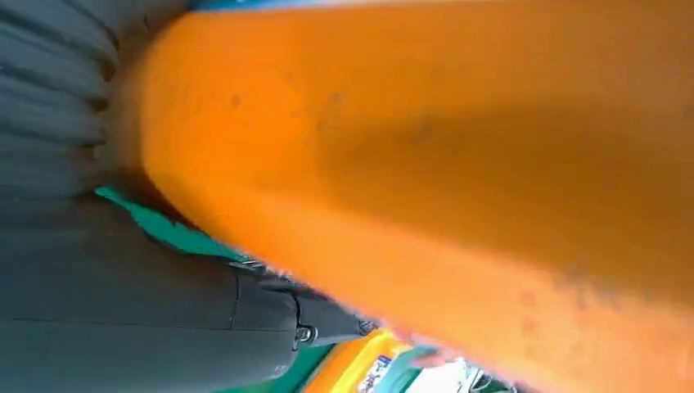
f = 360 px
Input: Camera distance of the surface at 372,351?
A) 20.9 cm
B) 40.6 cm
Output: B
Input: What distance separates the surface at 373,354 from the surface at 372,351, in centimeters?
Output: 0.6 cm
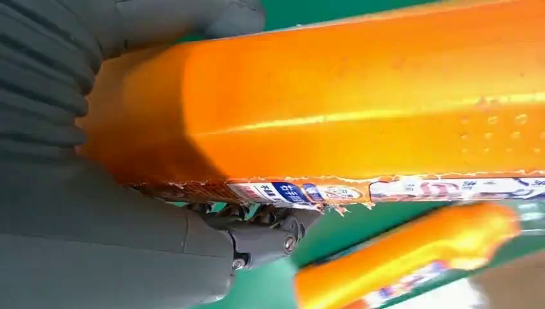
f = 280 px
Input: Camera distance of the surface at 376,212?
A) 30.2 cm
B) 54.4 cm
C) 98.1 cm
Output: A
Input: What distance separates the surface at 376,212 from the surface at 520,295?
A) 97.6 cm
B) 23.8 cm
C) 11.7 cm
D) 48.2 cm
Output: D
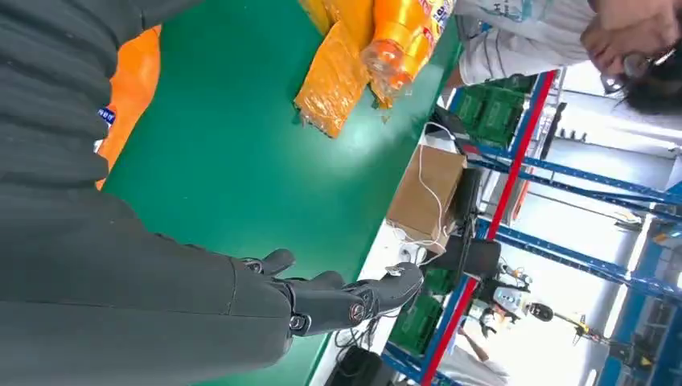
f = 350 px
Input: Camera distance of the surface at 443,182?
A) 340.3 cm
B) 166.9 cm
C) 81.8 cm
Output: C
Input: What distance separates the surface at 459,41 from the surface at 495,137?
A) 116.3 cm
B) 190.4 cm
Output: B
